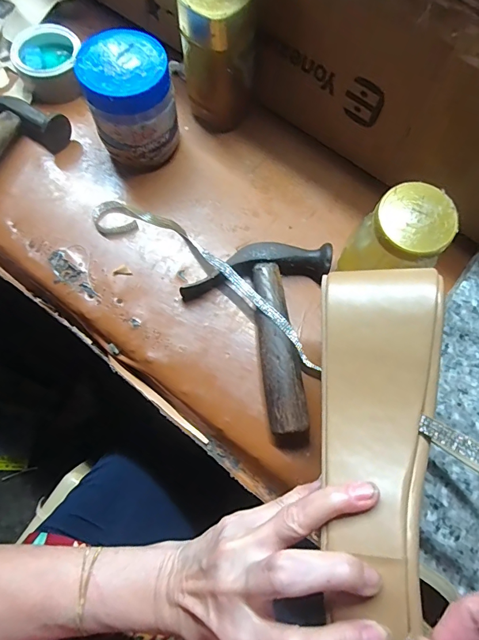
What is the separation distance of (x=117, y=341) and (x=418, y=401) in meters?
0.237

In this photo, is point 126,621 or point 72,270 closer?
point 126,621

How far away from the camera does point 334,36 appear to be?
0.318 metres

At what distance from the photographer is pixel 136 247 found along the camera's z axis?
0.364 metres

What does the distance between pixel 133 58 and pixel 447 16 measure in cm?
23.7

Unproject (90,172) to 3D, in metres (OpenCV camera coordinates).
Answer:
(-0.148, -0.147, 0.391)

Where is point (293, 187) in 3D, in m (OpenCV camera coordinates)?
(0.053, -0.132, 0.390)

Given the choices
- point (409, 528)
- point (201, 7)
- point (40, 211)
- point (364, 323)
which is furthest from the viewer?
point (40, 211)

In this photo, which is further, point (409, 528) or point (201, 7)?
point (201, 7)

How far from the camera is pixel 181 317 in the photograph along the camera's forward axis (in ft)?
1.124

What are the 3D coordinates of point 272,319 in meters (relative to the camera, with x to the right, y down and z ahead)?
(0.027, -0.001, 0.322)

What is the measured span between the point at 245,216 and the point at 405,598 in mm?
308

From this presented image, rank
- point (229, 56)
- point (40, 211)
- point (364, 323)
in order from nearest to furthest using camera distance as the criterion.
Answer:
point (364, 323)
point (229, 56)
point (40, 211)

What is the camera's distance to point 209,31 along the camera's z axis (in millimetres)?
320

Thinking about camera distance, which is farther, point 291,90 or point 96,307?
point 291,90

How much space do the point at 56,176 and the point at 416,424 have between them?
383 millimetres

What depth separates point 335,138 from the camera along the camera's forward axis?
390mm

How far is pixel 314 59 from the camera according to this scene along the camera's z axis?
0.351m

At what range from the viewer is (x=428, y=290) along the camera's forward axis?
0.749 ft

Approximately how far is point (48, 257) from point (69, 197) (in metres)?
0.066

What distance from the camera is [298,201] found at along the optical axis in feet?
1.267

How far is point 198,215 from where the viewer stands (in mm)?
378

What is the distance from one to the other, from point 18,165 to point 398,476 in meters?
0.421
